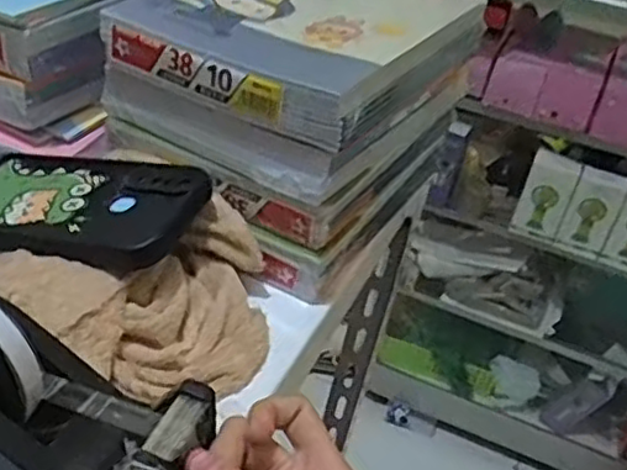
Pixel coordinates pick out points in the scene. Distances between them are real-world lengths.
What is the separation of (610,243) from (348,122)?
116.6 centimetres

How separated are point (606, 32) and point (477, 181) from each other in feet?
1.081

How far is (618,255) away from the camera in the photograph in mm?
1456

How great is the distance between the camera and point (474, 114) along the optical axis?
4.675 feet

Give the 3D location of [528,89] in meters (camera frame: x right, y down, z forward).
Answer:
(0.359, -0.243, 1.363)

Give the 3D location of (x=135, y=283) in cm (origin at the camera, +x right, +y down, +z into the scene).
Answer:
(-9.6, 2.6, 41.3)

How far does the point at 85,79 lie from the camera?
1.682ft

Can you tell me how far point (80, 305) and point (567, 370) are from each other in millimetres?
1449

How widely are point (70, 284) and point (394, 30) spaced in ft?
0.790

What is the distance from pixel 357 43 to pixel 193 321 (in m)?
0.183

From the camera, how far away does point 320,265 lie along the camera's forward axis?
0.457 m

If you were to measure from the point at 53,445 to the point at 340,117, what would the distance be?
21.2cm

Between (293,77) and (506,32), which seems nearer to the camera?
(293,77)

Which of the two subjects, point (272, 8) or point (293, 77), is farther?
point (272, 8)

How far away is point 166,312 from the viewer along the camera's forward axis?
40.8 centimetres

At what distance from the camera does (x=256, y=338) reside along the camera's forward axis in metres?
0.423

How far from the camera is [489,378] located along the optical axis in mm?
1748

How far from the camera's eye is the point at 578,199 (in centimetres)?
143.8

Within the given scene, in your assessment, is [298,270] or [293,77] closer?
[293,77]

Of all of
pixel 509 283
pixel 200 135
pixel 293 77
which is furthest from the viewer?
pixel 509 283

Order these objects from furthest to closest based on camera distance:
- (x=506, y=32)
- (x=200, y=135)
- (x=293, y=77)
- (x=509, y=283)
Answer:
(x=509, y=283) > (x=506, y=32) > (x=200, y=135) > (x=293, y=77)

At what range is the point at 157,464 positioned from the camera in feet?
0.886

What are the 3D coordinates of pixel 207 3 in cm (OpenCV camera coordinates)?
(-6.5, -14.1, 47.8)
